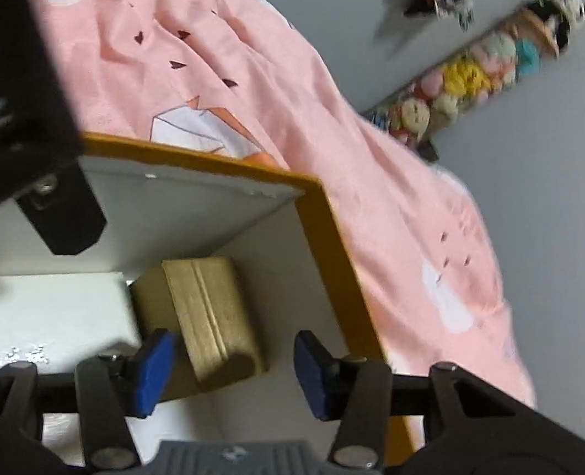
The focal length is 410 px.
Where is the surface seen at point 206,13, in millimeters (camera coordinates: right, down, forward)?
(-78, -221, 357)

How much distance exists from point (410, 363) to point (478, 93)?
1720 mm

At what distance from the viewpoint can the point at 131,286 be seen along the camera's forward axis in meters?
0.18

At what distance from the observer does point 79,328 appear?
0.15m

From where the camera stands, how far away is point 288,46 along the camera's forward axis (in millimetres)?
430

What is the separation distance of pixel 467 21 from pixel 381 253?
1.36m

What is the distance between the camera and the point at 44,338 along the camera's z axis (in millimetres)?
141

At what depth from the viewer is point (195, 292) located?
16.1cm

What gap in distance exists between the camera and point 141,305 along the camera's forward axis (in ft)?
0.56

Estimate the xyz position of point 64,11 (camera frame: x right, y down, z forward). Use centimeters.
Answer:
(-14.7, -15.4, 21.4)

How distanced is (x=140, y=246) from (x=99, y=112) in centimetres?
10.7

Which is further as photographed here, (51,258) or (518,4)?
(518,4)

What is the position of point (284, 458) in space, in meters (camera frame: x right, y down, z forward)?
(0.000, 0.033, 0.056)

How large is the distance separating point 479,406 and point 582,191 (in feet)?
6.28

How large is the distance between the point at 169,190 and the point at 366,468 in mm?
103

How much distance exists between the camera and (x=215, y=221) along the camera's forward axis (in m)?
0.16

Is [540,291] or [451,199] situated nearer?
[451,199]

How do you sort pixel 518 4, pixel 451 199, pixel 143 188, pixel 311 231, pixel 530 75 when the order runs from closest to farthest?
pixel 143 188 < pixel 311 231 < pixel 451 199 < pixel 518 4 < pixel 530 75

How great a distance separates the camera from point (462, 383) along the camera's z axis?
0.08 m

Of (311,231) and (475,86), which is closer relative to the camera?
(311,231)

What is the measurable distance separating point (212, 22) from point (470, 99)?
1.68 meters

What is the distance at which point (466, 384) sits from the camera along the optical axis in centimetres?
8.1

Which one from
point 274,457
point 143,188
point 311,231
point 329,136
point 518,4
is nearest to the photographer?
point 274,457
